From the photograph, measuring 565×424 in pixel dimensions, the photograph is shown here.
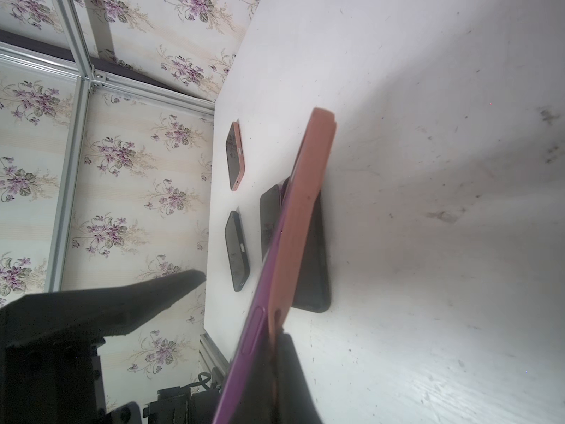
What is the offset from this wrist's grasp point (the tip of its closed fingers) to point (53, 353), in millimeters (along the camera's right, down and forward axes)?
(-114, 18, 21)

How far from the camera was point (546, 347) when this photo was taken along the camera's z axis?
11.3cm

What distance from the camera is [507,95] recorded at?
13.2cm

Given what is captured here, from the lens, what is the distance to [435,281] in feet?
0.508

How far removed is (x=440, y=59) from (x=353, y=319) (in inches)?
7.56

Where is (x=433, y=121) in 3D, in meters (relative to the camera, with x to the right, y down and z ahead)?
(0.100, -0.057, 0.164)

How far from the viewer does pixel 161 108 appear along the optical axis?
797 mm

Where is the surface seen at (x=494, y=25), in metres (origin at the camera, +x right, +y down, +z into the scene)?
(0.118, -0.097, 0.139)

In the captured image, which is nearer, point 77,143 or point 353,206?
point 353,206

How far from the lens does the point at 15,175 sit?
589 millimetres

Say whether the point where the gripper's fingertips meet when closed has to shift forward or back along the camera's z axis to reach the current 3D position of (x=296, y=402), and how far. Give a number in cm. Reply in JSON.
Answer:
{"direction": "back", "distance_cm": 3.3}

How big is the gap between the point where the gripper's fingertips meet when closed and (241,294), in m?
0.376

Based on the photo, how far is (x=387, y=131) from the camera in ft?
0.640

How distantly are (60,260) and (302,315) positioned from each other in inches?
26.59

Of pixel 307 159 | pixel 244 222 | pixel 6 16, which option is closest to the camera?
pixel 307 159

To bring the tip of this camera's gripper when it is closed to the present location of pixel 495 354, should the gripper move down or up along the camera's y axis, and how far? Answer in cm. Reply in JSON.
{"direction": "down", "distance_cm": 1.8}

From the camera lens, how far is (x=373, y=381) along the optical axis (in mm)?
189

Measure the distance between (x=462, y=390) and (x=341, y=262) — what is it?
0.366ft

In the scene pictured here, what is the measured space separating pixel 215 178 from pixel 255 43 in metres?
0.359

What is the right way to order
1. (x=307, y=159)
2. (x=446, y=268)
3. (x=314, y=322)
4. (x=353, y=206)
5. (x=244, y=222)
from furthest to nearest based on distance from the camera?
(x=244, y=222) → (x=314, y=322) → (x=353, y=206) → (x=446, y=268) → (x=307, y=159)

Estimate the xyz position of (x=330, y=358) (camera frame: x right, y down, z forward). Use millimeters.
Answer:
(46, 131, 232)

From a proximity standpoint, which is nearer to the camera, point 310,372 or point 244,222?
point 310,372

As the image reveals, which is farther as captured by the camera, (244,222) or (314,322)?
(244,222)

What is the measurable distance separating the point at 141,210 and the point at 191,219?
0.156 metres

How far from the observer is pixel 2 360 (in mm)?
101

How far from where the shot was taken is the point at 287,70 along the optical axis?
0.356 meters
